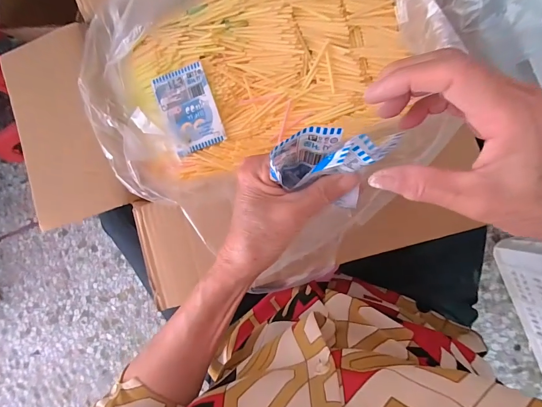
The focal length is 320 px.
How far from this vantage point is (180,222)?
0.375 metres

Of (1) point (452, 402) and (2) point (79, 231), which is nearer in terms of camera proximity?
(1) point (452, 402)

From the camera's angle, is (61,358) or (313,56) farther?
(61,358)

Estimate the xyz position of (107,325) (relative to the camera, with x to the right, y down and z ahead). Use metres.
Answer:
(-0.573, 0.426, 1.078)

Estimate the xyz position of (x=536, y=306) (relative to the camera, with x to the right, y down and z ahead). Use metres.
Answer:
(0.683, 0.267, 0.925)

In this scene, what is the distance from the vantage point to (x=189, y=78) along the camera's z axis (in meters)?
0.404

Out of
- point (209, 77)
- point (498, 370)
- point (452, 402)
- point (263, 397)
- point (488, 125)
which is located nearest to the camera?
point (488, 125)

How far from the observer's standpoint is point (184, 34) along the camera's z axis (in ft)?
1.374

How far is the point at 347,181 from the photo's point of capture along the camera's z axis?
24.4 centimetres

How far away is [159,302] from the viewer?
37.3cm

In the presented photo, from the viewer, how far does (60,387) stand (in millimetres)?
1074

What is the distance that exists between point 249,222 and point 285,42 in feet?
0.924

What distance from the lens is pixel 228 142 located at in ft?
1.345

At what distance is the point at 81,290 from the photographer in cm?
109.0

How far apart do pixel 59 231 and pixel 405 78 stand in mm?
1261

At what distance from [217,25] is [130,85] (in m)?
0.141

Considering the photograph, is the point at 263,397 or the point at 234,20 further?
the point at 234,20

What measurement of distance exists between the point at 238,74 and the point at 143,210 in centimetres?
21.3

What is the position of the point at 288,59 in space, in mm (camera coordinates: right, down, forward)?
(21, -183, 420)

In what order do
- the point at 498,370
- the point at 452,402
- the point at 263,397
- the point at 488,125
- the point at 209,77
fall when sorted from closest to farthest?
the point at 488,125, the point at 452,402, the point at 263,397, the point at 209,77, the point at 498,370

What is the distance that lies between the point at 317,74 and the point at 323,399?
358 millimetres

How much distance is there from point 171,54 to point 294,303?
1.150 ft

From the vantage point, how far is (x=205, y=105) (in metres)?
0.406
